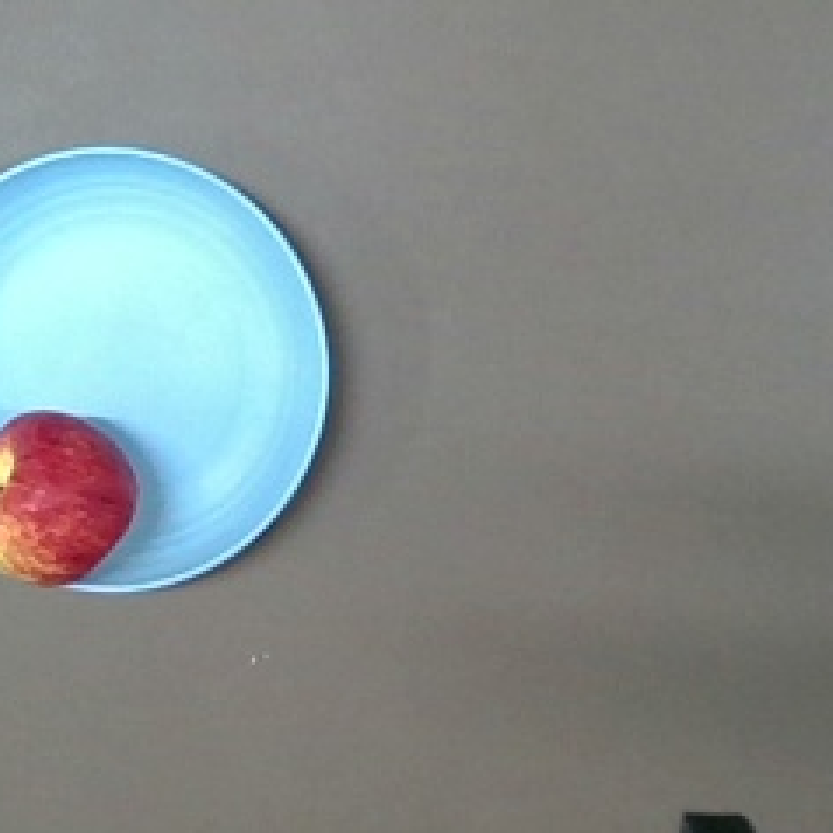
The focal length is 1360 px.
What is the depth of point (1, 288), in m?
0.622
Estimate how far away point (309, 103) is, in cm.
61.7
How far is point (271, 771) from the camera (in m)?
0.637
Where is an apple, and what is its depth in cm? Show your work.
Pixel: (50, 502)
Edges: (15, 576), (90, 426)
Size in pixels = sqrt((90 - 15)**2 + (576 - 426)**2) = 168 px
True size ~ 7.1 cm
Distance = focal length * true size / size in pixels = 1360 * 7.1 / 168 = 57.5 cm
